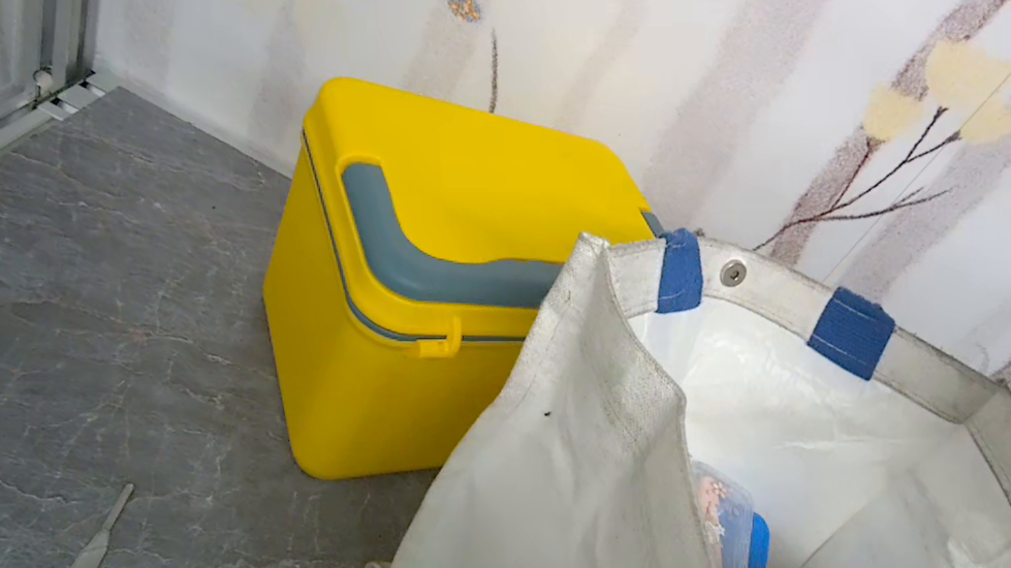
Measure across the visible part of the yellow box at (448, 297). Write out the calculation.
Actual size ~ 19.6 cm
Opposite edges: (405, 469), (494, 115)
Apparent size = sqrt((494 - 405)**2 + (469 - 115)**2) = 365 px
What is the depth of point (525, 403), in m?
0.263
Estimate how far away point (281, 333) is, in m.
0.390
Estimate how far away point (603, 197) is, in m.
0.427
